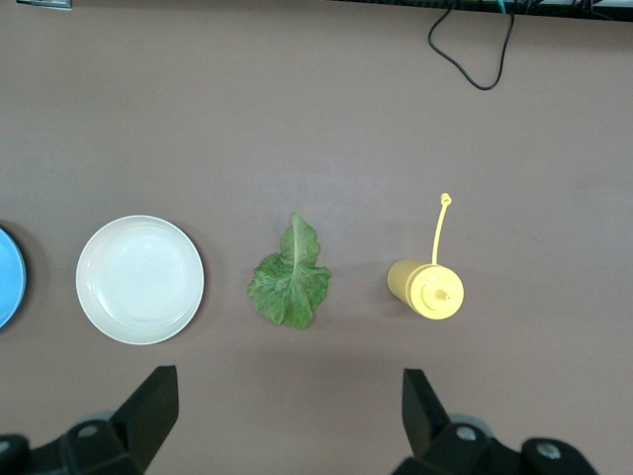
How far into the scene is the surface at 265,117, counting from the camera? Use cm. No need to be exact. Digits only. 60
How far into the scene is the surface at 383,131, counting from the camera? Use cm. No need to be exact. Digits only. 60
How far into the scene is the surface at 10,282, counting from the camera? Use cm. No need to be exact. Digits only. 59
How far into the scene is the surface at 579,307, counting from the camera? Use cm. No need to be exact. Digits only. 60
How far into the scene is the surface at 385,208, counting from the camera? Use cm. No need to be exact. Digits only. 60
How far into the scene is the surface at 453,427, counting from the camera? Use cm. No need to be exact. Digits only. 11
